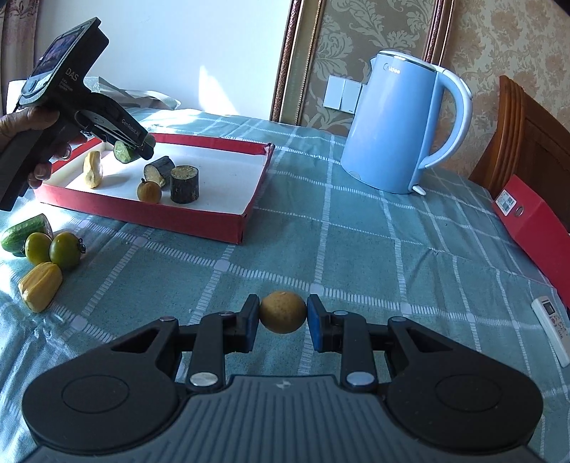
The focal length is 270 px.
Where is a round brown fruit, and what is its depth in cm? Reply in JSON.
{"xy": [281, 309], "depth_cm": 13.4}
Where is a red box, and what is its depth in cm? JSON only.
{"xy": [206, 224], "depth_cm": 24.5}
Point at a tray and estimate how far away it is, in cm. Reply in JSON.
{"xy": [232, 167], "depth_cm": 37.3}
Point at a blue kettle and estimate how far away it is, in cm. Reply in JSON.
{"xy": [388, 143], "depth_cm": 38.5}
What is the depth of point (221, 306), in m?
0.205
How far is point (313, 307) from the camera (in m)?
0.120
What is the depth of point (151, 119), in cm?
53.3
